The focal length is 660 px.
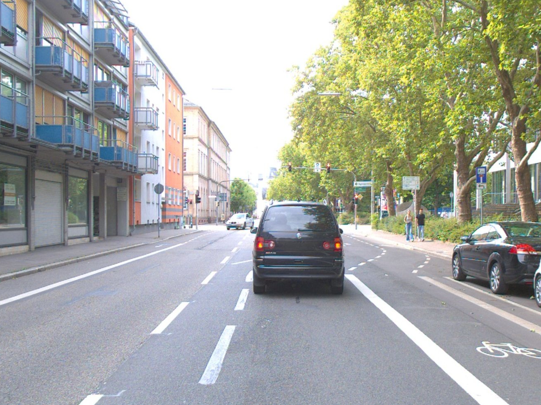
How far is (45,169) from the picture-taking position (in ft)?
86.4

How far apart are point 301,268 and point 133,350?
491 cm

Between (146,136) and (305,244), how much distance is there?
35.5m

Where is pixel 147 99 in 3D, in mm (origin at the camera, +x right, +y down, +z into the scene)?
(-8454, -6819, 46326)

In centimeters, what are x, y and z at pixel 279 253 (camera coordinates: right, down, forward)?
(17, 87, 1194)

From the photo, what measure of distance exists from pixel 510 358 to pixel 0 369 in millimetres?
5308

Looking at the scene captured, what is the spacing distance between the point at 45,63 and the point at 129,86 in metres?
16.2

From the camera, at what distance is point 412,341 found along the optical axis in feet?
26.0

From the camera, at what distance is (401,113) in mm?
33773

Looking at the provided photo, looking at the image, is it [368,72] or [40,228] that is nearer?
[40,228]

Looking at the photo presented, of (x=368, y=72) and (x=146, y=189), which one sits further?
(x=146, y=189)

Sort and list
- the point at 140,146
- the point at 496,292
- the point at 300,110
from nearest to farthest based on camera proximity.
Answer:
1. the point at 496,292
2. the point at 140,146
3. the point at 300,110

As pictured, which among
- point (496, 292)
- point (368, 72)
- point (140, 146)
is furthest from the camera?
point (140, 146)

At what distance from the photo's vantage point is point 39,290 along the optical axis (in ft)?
45.9

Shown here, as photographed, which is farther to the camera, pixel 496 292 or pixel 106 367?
pixel 496 292

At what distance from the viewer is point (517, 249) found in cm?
1285

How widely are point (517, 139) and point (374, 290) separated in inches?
524

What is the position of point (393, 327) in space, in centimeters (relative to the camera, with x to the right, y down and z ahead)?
(167, 162, 894)

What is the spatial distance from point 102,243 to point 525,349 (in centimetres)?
2630

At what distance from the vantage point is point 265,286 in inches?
486

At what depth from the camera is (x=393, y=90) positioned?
37.0 metres

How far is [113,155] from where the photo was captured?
32982 mm

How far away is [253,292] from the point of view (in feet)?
42.2
